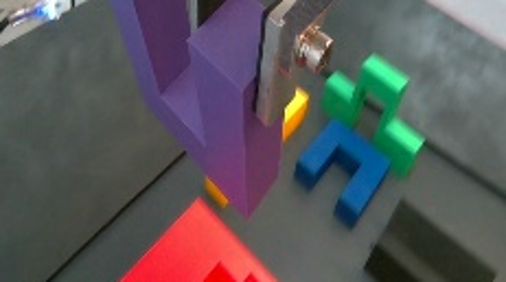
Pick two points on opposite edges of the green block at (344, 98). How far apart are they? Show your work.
Real size ≈ 6.1 cm
Edges: (325, 89), (360, 107)
Apparent size = √((360 - 325)² + (107 - 89)²) = 39 px
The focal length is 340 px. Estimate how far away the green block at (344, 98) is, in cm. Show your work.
Distance = focal length × real size / apparent size = 340 × 6.1 / 39 = 53.2 cm
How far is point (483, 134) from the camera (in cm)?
52.6
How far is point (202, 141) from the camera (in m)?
0.196
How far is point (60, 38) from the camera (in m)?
0.429
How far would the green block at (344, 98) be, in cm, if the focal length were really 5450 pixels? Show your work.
Distance = focal length × real size / apparent size = 5450 × 6.1 / 39 = 852.4 cm
